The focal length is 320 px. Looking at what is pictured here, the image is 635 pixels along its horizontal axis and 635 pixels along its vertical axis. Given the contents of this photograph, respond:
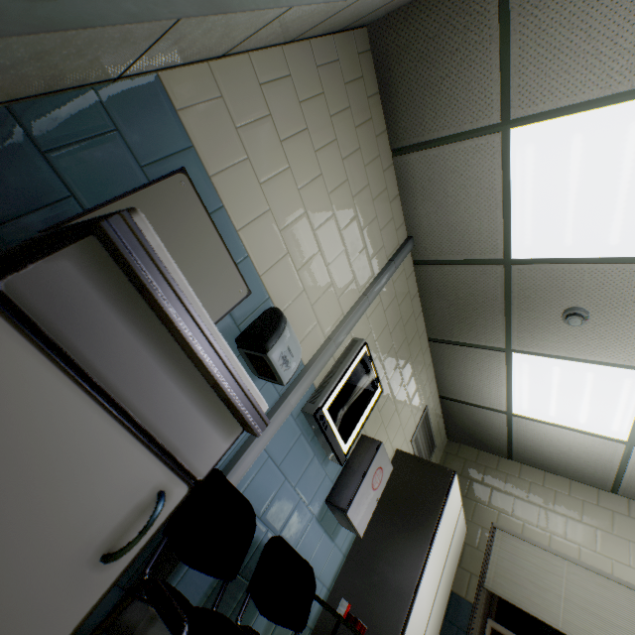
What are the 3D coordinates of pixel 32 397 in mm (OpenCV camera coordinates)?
(-471, 132, 524)

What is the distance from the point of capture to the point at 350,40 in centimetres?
200

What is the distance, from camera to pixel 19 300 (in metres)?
0.49

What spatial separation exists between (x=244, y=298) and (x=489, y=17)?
2.09m

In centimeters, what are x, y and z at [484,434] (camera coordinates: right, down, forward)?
(217, 151, 412)

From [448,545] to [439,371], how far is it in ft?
5.69

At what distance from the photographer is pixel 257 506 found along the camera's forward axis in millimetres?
1770

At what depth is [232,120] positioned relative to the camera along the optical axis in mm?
1412

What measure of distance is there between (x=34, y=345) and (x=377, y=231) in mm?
2308

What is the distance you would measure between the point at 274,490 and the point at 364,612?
1.30m

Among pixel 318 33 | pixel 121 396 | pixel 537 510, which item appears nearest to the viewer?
pixel 121 396

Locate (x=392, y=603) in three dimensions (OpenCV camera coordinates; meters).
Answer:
(0.53, 2.03, 2.25)

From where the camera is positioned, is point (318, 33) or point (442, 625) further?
point (442, 625)

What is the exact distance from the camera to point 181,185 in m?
1.24

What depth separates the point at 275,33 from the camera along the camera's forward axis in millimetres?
1322

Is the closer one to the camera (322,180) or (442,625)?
(322,180)

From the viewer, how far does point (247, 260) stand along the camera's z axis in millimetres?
1551

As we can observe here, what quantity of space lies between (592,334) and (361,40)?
2808 mm

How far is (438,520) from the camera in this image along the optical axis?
8.39ft

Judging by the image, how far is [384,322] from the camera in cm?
275

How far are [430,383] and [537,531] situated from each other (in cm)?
194

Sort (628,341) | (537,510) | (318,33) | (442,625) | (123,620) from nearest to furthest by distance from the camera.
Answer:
(123,620) < (318,33) < (628,341) < (442,625) < (537,510)
